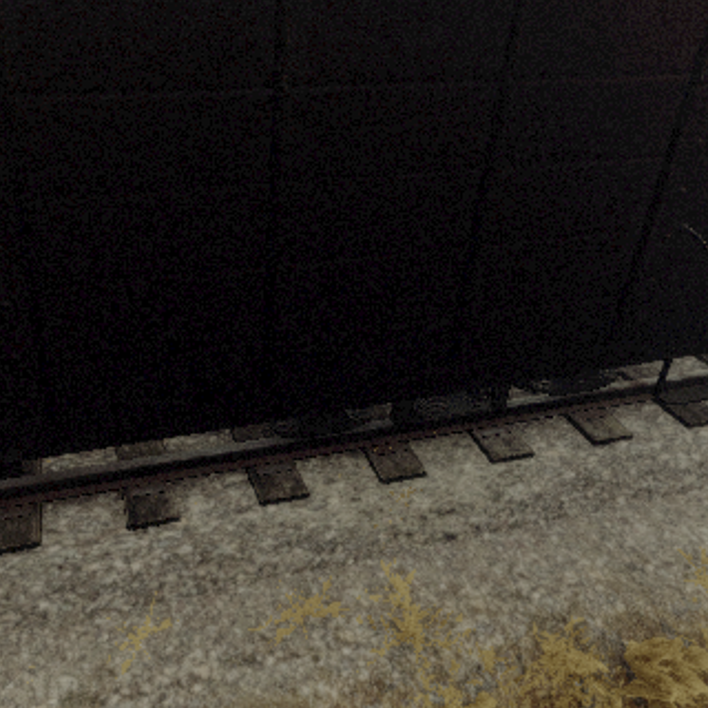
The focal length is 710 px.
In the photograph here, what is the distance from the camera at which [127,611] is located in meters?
4.86

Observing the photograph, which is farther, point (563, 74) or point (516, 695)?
point (516, 695)

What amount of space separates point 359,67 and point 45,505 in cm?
401

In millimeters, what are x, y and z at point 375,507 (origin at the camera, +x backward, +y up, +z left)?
(-5815, -1205, -119)

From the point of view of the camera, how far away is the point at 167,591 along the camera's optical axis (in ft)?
16.4

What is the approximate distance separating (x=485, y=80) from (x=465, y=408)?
9.63 feet

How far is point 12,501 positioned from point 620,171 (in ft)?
16.1

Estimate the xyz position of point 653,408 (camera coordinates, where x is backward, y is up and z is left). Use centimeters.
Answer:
(-740, -49, -283)

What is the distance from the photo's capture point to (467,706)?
4873 millimetres

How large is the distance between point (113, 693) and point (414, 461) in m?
2.96

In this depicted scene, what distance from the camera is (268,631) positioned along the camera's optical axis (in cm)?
491

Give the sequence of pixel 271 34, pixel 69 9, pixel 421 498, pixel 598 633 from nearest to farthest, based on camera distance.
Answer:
pixel 69 9 < pixel 271 34 < pixel 598 633 < pixel 421 498

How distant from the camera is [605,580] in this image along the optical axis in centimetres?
569

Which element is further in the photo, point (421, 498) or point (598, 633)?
point (421, 498)

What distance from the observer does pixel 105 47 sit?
3.09m

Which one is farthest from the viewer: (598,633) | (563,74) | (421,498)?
(421,498)

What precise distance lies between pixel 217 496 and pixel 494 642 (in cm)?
224

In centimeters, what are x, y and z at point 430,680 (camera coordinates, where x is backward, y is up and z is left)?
(-489, -211, -45)

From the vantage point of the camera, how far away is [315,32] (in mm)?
3455

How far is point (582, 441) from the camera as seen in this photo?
22.4ft

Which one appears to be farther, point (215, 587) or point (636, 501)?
point (636, 501)

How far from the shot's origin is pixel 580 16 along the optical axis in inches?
158

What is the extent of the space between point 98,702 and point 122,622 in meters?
0.56
